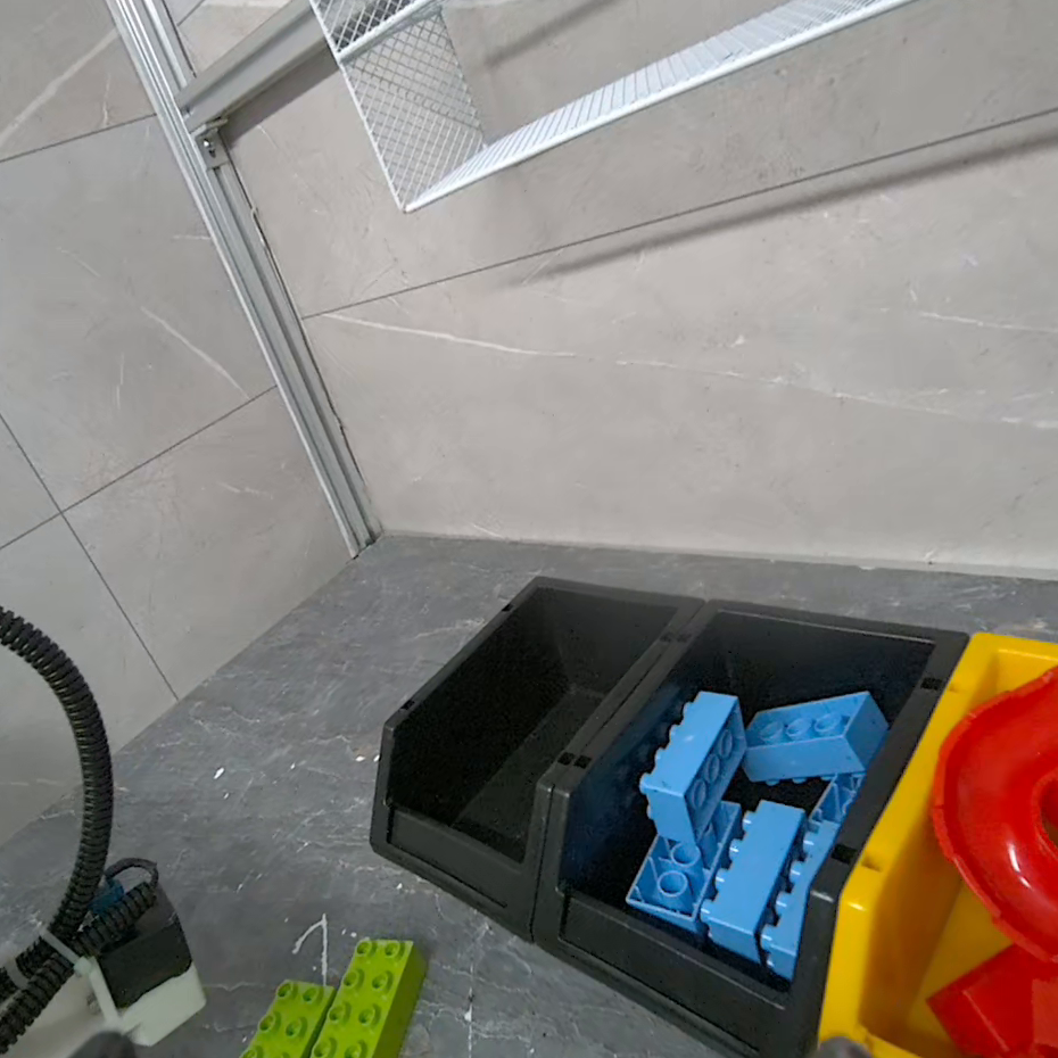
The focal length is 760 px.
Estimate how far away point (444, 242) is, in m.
0.64
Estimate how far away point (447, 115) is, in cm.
51.6
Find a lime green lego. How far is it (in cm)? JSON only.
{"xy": [365, 1026], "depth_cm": 34.0}
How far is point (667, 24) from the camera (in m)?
0.45
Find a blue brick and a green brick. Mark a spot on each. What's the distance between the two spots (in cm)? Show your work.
Blue brick: pixel (692, 770), depth ≈ 33.6 cm
Green brick: pixel (282, 1041), depth ≈ 35.3 cm
Difference across the image ≈ 22.0 cm
Depth difference = 35.3 - 33.6 = 1.7 cm
Straight-line distance = √(difference across the image² + depth difference²) = √(22.0² + 1.7²) = 22.1 cm
